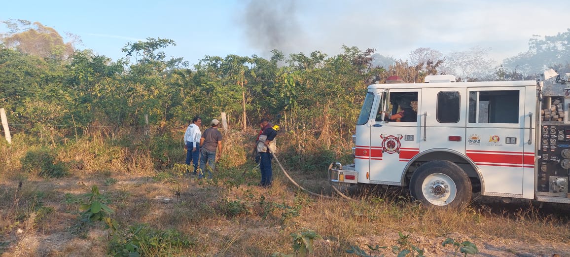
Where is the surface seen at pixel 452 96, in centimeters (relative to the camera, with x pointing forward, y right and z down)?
(653, 274, -51)

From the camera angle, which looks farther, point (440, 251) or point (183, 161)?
point (183, 161)

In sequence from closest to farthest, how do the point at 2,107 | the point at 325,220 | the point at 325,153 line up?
the point at 325,220 < the point at 325,153 < the point at 2,107

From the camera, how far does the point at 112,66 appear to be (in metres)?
13.3

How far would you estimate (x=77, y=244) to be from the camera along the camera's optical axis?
5070 millimetres

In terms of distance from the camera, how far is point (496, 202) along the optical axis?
7.78m

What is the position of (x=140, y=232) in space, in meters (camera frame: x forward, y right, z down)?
(4.68, -1.69, 1.21)

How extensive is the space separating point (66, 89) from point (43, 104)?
0.88 m

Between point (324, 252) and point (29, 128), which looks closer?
point (324, 252)

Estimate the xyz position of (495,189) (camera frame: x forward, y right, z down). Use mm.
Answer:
(6270, 3292, 949)

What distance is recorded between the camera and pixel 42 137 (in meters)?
12.0

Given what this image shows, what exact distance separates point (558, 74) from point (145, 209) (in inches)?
279

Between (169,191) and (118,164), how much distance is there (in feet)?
10.6

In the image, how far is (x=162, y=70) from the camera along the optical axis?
19.7 m

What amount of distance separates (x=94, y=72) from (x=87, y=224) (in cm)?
855

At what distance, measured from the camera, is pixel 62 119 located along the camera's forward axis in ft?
41.4

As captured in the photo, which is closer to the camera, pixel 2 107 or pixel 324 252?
pixel 324 252

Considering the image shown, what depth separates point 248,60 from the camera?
52.5ft

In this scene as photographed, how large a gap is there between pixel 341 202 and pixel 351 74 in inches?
271

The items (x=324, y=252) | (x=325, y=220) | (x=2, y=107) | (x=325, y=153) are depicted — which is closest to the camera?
(x=324, y=252)

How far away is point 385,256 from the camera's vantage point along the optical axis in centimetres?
477

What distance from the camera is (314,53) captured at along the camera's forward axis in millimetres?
16969

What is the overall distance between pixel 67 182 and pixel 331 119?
24.0ft
